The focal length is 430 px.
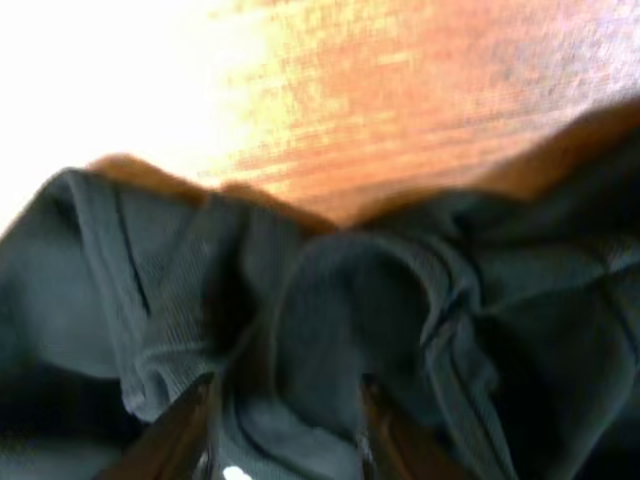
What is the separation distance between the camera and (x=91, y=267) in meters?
0.114

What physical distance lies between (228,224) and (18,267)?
5.7cm

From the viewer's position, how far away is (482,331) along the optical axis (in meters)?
0.127

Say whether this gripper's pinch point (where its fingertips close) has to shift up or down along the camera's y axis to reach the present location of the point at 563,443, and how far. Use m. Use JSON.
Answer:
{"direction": "down", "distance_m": 0.025}

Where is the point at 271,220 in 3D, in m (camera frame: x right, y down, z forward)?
(-0.014, -0.006, 0.124)

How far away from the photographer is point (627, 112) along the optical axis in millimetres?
130

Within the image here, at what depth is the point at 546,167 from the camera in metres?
0.134

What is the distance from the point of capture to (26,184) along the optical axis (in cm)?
12.1

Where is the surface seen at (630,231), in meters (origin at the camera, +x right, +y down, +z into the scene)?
(0.084, -0.002, 0.122)

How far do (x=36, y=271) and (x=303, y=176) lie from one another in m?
0.078

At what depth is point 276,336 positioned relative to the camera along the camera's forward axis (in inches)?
4.29

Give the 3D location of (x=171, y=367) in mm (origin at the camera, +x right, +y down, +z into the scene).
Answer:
(-37, 32, 105)

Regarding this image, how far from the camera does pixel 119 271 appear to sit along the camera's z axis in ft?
0.369

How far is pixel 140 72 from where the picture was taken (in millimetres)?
114

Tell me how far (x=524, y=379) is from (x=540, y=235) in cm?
4.2

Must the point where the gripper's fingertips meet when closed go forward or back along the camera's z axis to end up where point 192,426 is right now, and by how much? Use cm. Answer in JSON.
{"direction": "back", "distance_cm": 2.6}

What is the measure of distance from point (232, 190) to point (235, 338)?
0.043 m

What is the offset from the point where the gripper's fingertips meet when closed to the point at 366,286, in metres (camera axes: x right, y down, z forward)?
(0.020, -0.021, 0.024)

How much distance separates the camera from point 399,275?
0.396 ft

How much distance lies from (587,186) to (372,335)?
0.074m

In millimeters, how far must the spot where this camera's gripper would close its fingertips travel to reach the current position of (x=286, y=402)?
19

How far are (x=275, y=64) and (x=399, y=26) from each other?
1.36 inches
